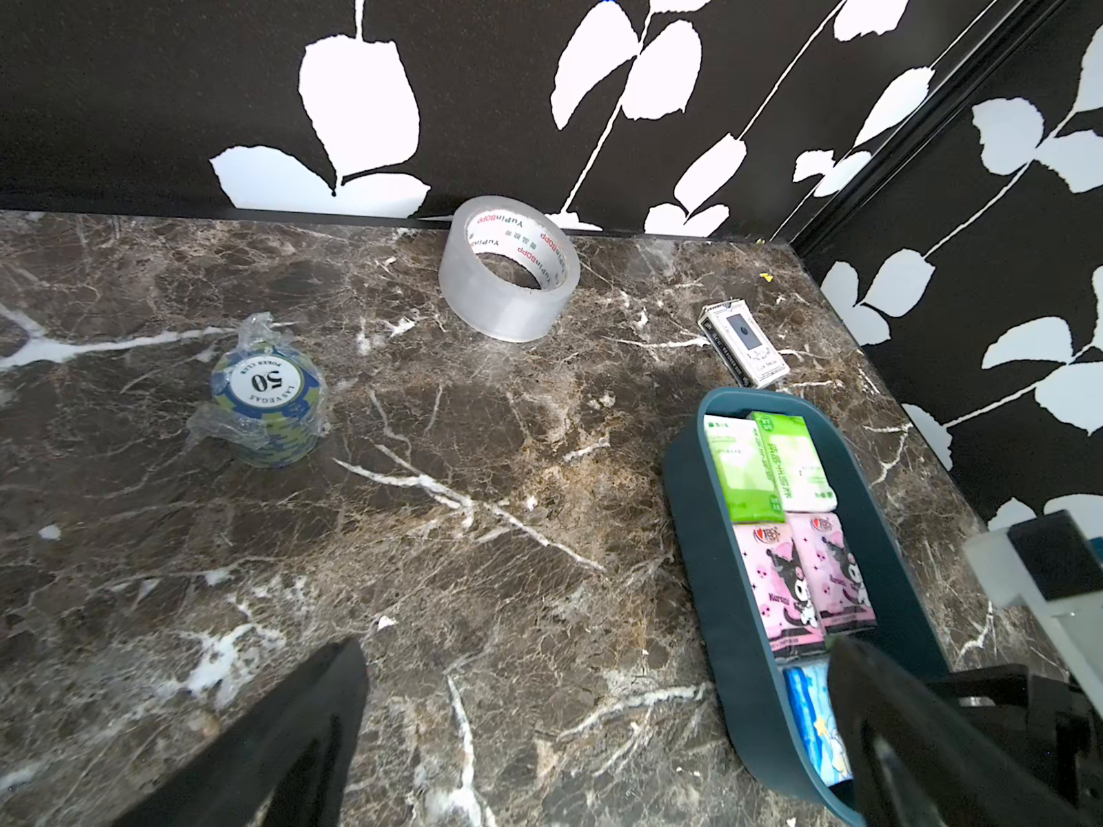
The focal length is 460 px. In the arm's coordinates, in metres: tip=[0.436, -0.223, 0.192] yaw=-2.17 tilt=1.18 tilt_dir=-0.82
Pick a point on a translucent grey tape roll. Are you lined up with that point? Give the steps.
Translucent grey tape roll: at (509, 311)
Going straight down, the gripper lands at: (436, 732)
Gap right in the picture ≈ -0.006 m (measured parallel to the ground, though from here the point appears right of the landing spot)
Gap up in the picture ≈ 0.232 m
Picture right, in the arm's axes = (cos(yaw), sin(yaw)) = (cos(-2.17), sin(-2.17)) = (-0.564, -0.826)
Picture up, in the arm's axes = (-sin(yaw), cos(yaw)) = (0.826, -0.564)
Move = gap right × picture right + gap up × picture up = -0.006 × (-0.564, -0.826) + 0.232 × (0.826, -0.564) = (0.195, -0.126) m
Target = tip + move = (0.436, -0.223) + (0.195, -0.126) = (0.631, -0.349) m
Distance to move = √(0.195² + (-0.126)²) = 0.232 m
Lined up (within 0.02 m)? 0.232 ≥ 0.02, so no
